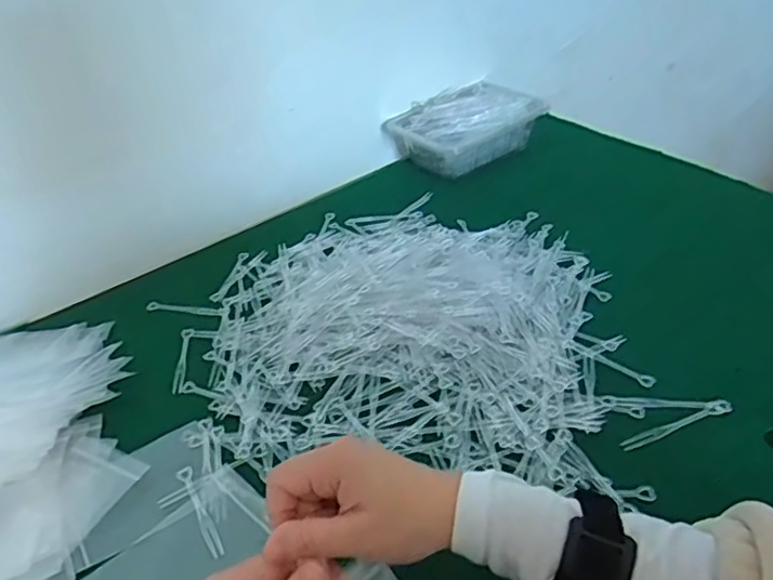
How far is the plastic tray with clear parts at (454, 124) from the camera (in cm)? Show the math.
Edge pixels: (402, 157), (535, 96)
Real size ≈ 18.7 cm
Size in pixels = √((535 − 402)² + (157 − 96)²) = 146 px
Focal length ≈ 670 px
Depth = focal length × real size / size in pixels = 670 × 18.7 / 146 = 85.8 cm
